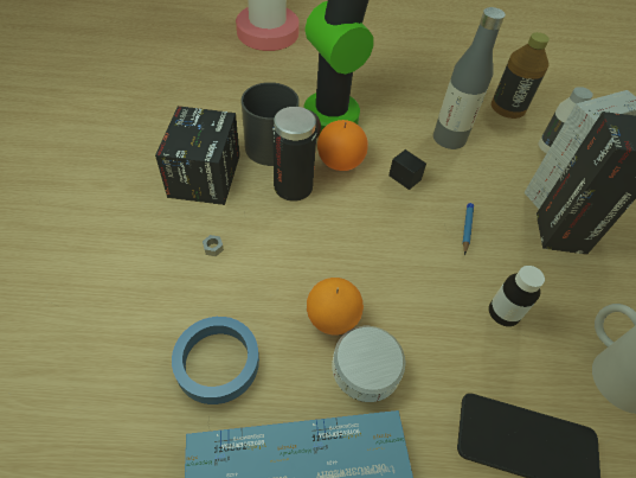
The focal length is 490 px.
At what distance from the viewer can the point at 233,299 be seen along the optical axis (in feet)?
2.135

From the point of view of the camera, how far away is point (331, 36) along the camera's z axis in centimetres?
70.1

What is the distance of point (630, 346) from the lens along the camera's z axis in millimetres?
549

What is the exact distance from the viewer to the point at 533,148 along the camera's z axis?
0.862 m

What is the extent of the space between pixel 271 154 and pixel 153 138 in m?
0.211

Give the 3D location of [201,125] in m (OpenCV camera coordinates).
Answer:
(-0.171, -0.167, 0.716)

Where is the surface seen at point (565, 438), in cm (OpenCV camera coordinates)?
(28.2, 22.6, 56.1)

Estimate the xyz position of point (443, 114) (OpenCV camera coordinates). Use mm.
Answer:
(209, -208, 813)

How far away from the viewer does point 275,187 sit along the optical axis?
752 mm

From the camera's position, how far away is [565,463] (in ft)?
1.788

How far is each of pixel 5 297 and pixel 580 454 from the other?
723 mm

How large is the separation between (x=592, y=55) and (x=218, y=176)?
875mm

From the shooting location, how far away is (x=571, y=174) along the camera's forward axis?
669 millimetres

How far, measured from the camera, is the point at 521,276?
588 millimetres

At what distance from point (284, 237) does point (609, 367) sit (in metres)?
0.444

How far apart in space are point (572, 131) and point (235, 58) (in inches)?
24.91

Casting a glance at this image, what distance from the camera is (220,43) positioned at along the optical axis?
99.9 centimetres

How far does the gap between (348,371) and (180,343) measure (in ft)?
0.663
